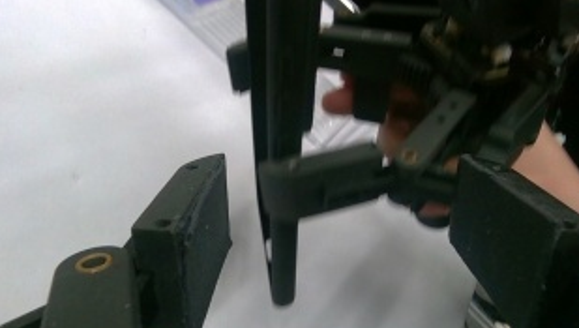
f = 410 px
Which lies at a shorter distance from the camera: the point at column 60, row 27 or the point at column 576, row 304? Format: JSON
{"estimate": "point at column 576, row 304"}
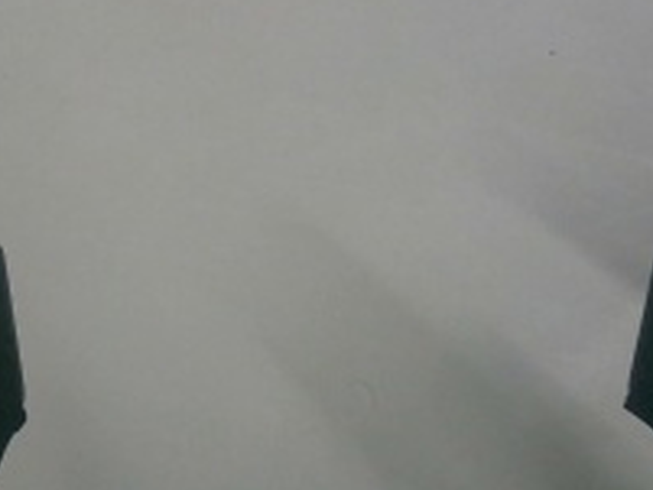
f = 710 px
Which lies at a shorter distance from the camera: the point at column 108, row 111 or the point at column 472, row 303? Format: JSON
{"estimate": "point at column 472, row 303"}
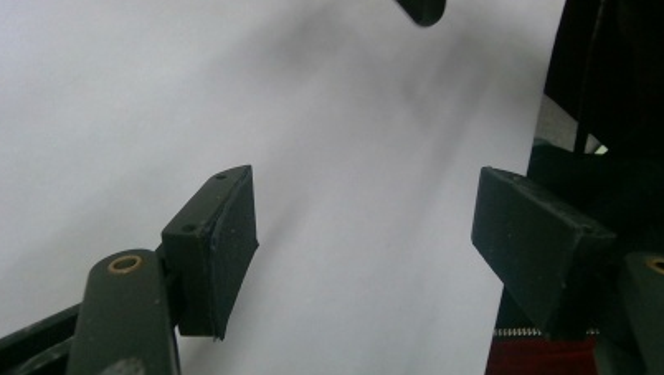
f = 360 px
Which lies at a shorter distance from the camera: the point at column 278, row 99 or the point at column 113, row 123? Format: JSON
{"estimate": "point at column 113, row 123"}
